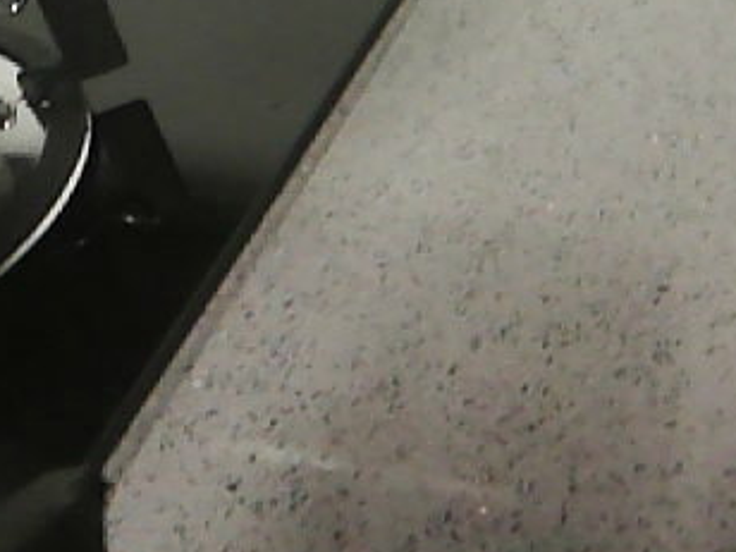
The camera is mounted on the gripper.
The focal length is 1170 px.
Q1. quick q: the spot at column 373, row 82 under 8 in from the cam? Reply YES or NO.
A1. NO

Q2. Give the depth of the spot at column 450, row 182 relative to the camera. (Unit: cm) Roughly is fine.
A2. 38

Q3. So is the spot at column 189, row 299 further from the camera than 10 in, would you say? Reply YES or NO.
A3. YES

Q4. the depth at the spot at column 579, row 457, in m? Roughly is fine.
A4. 0.29

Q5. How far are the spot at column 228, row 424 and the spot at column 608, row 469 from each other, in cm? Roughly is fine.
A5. 10

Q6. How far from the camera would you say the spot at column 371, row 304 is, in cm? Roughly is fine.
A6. 35

